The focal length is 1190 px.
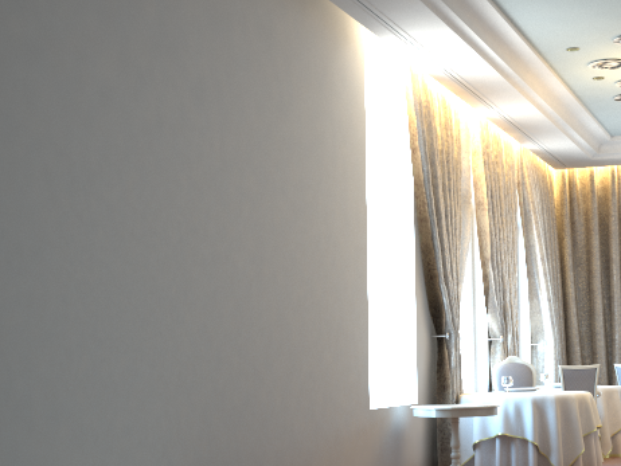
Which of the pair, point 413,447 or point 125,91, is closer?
point 125,91

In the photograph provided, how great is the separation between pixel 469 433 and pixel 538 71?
392 cm

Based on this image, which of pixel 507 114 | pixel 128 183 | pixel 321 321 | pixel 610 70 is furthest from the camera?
pixel 507 114

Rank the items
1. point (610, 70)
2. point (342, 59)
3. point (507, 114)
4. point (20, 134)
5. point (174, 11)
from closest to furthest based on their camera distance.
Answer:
point (20, 134), point (174, 11), point (342, 59), point (610, 70), point (507, 114)

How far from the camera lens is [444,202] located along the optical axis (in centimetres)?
1249

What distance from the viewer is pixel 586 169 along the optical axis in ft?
58.4

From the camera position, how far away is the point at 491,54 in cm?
1139

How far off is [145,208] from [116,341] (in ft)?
2.78

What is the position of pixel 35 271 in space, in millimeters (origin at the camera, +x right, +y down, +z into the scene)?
(-1380, 196, 6189)

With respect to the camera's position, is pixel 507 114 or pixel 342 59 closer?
pixel 342 59

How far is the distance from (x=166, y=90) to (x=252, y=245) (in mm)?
1481

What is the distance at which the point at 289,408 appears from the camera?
897cm

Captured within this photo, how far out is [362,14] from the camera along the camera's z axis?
9.91 metres

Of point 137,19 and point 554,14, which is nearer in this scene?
point 137,19

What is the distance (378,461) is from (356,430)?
61cm

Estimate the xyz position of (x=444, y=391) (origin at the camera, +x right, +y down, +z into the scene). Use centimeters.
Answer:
(136, 162, 1209)

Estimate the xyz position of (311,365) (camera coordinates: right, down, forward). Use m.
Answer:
(0.01, 1.04, 9.38)

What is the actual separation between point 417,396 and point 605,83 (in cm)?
440

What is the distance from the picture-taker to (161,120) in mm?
7436

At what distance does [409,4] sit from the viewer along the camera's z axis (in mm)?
9634

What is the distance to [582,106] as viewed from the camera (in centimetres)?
1449

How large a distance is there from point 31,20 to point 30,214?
3.27 feet

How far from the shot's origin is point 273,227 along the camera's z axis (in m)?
8.86
